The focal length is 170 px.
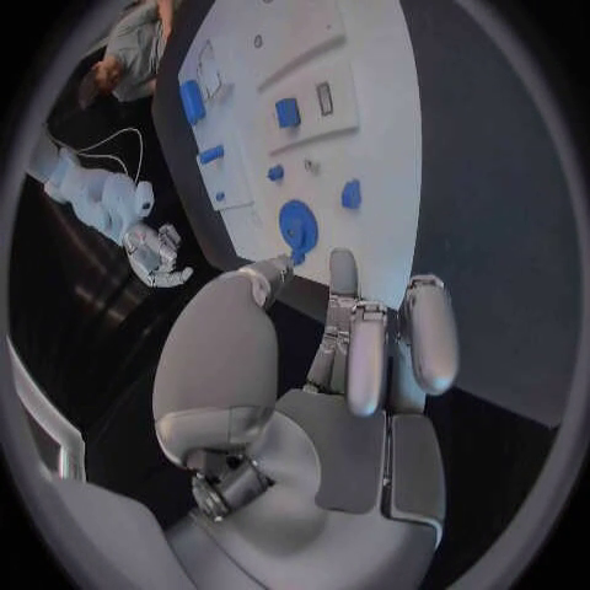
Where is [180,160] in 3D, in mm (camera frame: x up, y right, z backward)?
(336, -363, -381)

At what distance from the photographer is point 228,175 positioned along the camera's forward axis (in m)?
0.252

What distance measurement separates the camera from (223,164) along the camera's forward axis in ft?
0.798

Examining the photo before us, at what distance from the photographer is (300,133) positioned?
0.462ft

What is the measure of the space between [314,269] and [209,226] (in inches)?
15.68

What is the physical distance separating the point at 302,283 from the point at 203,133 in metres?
0.313

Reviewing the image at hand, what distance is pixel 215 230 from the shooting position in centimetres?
45.5

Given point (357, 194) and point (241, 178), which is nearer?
point (357, 194)

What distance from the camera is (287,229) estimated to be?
225mm

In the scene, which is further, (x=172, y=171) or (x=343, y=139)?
(x=172, y=171)

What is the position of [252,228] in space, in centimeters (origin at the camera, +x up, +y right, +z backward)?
(10.5, -8.6, -31.1)

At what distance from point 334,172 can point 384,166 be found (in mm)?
52

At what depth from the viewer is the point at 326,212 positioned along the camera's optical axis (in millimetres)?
189

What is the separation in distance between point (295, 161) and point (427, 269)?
17.6cm

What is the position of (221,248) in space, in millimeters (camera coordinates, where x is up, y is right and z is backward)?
(118, -238, -496)

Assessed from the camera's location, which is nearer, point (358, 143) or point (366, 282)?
point (358, 143)

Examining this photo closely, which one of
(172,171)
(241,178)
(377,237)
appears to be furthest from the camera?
(172,171)

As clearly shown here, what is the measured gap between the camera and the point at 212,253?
60.0 centimetres

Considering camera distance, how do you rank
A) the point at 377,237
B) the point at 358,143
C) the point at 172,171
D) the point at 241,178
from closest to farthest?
the point at 358,143 < the point at 377,237 < the point at 241,178 < the point at 172,171

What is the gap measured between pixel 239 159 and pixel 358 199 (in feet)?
0.626

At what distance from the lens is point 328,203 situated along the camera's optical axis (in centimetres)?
18.0

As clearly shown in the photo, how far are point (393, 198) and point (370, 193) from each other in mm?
23

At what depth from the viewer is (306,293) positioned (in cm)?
31.5
